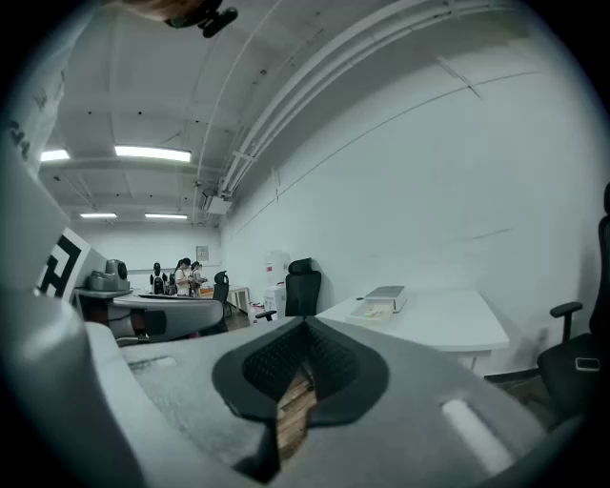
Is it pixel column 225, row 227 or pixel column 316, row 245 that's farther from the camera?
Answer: pixel column 225, row 227
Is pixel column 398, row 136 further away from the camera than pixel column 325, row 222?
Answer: no
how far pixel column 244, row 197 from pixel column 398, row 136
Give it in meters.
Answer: 3.19 m
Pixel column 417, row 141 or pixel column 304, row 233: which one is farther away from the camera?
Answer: pixel column 304, row 233
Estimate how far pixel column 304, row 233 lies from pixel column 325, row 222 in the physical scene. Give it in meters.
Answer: 0.33 m
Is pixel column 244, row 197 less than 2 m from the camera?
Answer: no
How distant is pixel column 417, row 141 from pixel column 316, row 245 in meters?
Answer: 1.31 m
